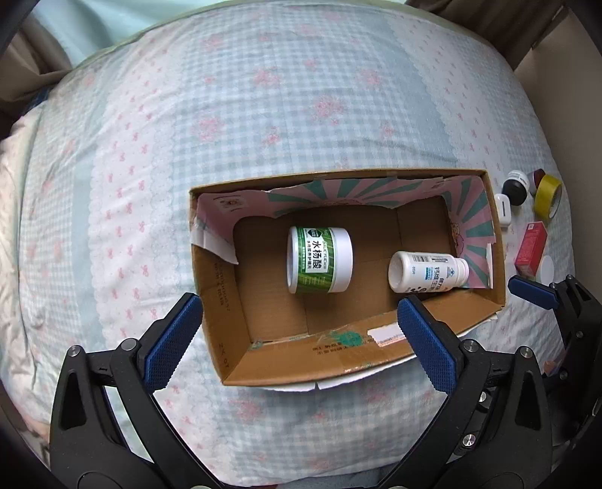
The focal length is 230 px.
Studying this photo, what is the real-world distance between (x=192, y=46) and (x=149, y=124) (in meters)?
0.19

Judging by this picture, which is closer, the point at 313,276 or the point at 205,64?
the point at 313,276

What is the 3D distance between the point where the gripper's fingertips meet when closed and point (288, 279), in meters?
0.12

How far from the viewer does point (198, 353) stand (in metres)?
0.25

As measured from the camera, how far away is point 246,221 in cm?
26.8

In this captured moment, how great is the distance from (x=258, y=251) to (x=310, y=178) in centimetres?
11.9

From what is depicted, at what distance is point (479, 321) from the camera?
180mm

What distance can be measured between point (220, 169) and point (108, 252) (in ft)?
0.72

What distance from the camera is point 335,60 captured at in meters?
0.31

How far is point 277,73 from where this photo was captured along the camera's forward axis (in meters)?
0.30

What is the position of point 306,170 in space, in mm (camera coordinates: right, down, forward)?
(7, -76, 284)

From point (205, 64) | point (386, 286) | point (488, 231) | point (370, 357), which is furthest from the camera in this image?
point (205, 64)

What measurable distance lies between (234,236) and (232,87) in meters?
0.23

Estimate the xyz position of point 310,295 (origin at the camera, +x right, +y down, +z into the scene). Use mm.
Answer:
(12, 77, 267)

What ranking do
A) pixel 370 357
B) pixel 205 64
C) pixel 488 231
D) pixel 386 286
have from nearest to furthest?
pixel 370 357 → pixel 488 231 → pixel 386 286 → pixel 205 64

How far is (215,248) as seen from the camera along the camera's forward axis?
201 millimetres

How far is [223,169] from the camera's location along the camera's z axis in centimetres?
28.0

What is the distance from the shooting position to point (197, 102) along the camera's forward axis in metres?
0.29

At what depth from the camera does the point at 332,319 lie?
0.871 feet

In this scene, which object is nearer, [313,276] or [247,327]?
[313,276]

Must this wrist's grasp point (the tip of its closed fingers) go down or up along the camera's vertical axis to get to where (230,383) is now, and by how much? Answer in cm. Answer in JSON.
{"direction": "down", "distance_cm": 9.5}

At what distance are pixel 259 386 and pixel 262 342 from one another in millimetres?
89

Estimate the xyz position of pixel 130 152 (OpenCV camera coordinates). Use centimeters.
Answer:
(-26.8, -12.3, 27.7)

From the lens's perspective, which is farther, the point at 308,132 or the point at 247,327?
the point at 308,132

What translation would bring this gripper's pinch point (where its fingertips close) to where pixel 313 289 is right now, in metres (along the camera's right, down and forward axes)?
(0.013, 0.022, 0.087)

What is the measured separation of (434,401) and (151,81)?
2.407ft

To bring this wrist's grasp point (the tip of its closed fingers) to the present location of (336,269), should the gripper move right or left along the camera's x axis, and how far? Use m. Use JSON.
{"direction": "right", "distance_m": 0.033}
